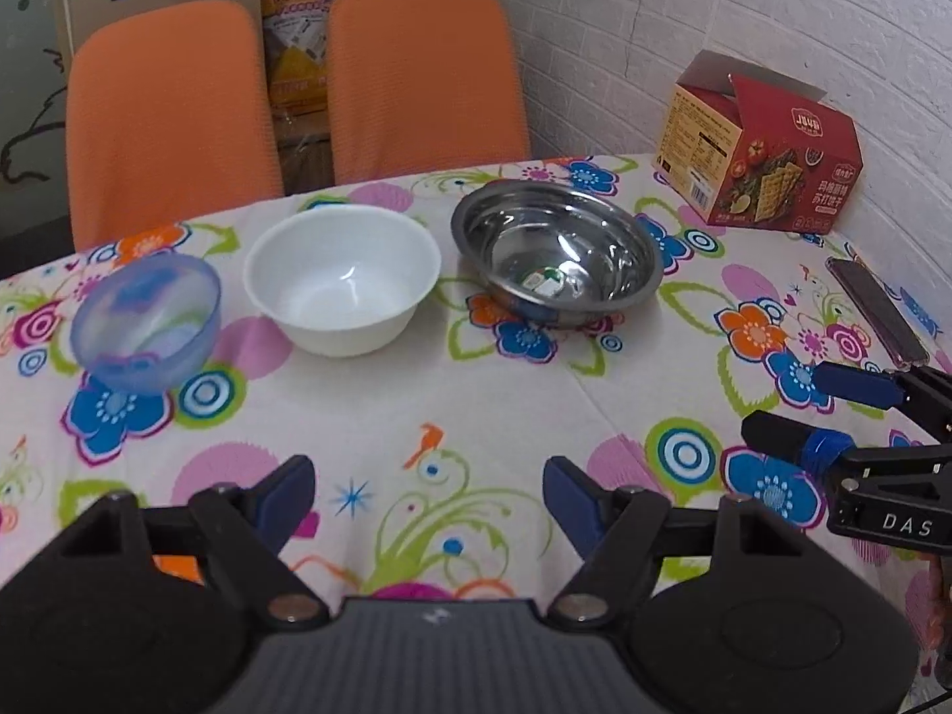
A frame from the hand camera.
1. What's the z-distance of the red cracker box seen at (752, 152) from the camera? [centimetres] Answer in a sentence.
The depth of the red cracker box seen at (752, 152) is 37.1 centimetres.
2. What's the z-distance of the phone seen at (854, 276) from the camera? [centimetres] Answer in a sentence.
The depth of the phone seen at (854, 276) is 39.4 centimetres.
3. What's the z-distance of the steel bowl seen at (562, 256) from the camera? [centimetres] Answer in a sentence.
The depth of the steel bowl seen at (562, 256) is 35.0 centimetres.
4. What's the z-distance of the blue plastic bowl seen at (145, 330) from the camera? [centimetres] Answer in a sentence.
The depth of the blue plastic bowl seen at (145, 330) is 28.9 centimetres.
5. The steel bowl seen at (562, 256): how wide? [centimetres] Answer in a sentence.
The real width of the steel bowl seen at (562, 256) is roughly 13.8 centimetres.
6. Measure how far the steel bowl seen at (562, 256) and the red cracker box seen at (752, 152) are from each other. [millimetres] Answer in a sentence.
Taking depth into account, the steel bowl seen at (562, 256) and the red cracker box seen at (752, 152) are 237 millimetres apart.
